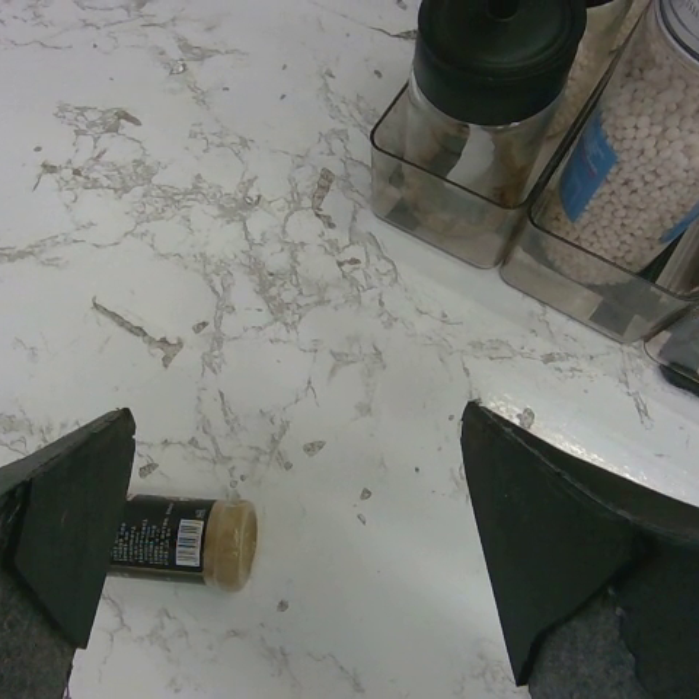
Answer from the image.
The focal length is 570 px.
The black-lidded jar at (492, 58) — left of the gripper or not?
No
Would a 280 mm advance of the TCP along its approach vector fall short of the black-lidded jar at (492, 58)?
No
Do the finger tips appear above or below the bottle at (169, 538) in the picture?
Above
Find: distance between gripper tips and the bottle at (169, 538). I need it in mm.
124
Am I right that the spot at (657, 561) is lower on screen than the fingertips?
Yes
